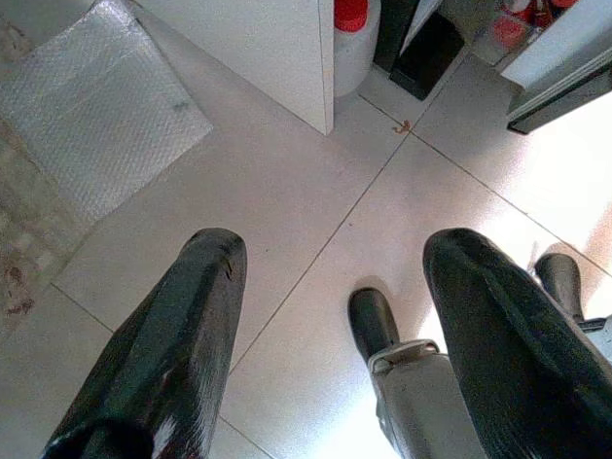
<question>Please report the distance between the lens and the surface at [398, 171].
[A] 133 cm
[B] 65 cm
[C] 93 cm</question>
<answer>B</answer>
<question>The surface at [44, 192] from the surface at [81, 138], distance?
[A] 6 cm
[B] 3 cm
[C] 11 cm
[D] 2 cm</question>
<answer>C</answer>
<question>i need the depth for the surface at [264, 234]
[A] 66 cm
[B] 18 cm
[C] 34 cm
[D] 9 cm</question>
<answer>A</answer>
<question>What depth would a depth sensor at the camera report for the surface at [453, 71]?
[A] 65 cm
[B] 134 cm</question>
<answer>A</answer>
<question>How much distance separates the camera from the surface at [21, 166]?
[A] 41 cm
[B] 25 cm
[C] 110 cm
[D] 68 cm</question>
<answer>D</answer>
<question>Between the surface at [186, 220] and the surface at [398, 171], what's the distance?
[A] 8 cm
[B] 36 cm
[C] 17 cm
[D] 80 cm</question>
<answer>B</answer>
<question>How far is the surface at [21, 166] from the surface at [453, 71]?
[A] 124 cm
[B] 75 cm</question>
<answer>B</answer>
